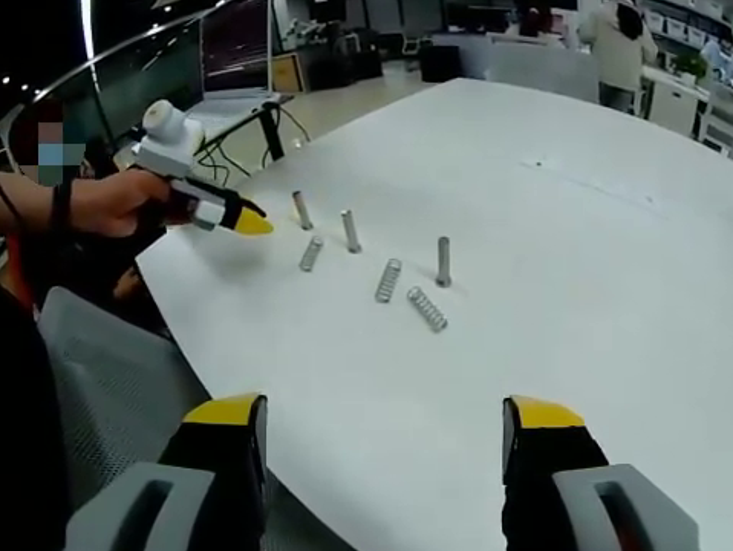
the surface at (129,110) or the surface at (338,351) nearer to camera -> The surface at (338,351).
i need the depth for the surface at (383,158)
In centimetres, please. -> 58.0 cm.
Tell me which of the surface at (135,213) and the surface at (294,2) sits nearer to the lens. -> The surface at (135,213).
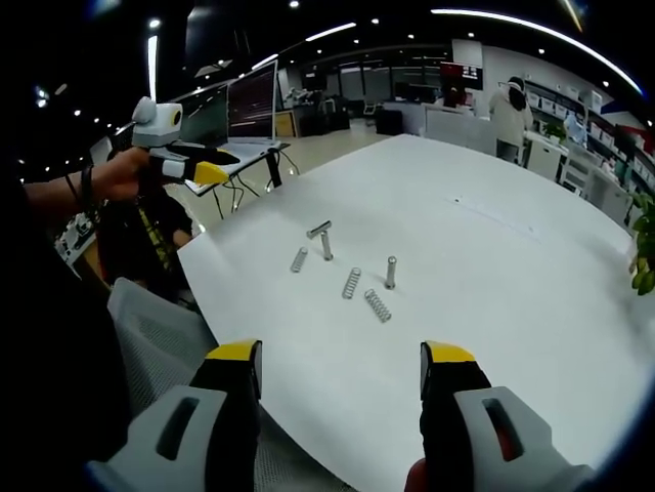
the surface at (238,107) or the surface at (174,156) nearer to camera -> The surface at (174,156).
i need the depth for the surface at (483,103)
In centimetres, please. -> 181.2 cm.
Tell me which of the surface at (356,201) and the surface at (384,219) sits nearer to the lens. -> The surface at (384,219).
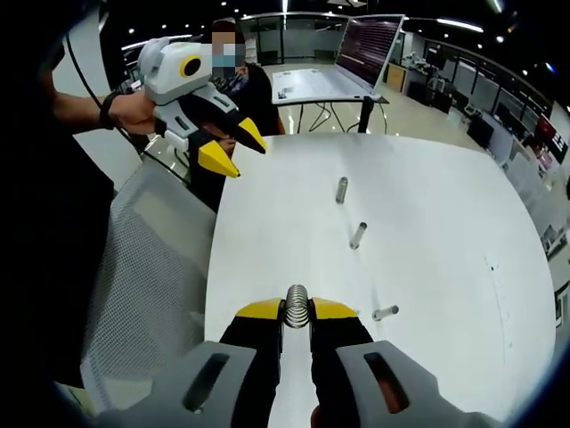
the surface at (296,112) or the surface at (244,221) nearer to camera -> The surface at (244,221).
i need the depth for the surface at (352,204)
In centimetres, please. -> 34.6 cm.
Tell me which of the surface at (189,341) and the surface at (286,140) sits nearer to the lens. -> The surface at (189,341).
